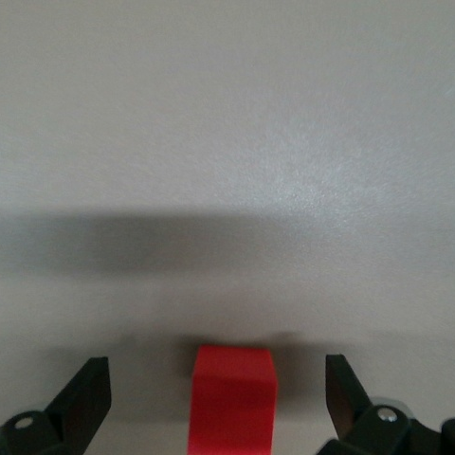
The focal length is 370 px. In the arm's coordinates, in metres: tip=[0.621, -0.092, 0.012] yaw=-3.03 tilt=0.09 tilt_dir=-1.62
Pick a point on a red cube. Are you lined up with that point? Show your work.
Red cube: at (232, 397)
Where the gripper would land: (218, 362)
Gap right in the image: about 0.006 m
Gap up in the image: about -0.007 m
Image right, in the arm's axes = (cos(yaw), sin(yaw)) = (cos(-3.03), sin(-3.03)) = (-0.994, -0.111)
Image up, in the arm's axes = (-sin(yaw), cos(yaw)) = (0.111, -0.994)
Move = gap right * image right + gap up * image up = 0.006 * (-0.994, -0.111) + (-0.007) * (0.111, -0.994) = (-0.007, 0.006) m
Goal = tip + move = (0.621, -0.092) + (-0.007, 0.006) = (0.614, -0.086) m
Length of the move = sqrt((-0.007)^2 + 0.006^2) = 0.009 m
Lined up (within 0.02 m)? 0.009 < 0.02, so yes
